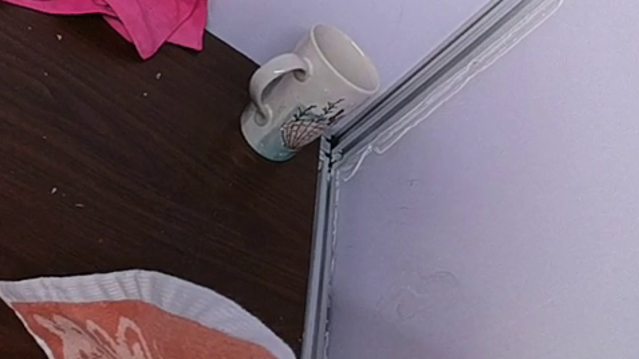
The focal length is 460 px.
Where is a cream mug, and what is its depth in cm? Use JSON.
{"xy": [306, 89], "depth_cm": 42.4}
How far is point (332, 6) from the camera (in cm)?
52.4
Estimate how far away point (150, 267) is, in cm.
34.0
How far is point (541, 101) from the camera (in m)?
0.38
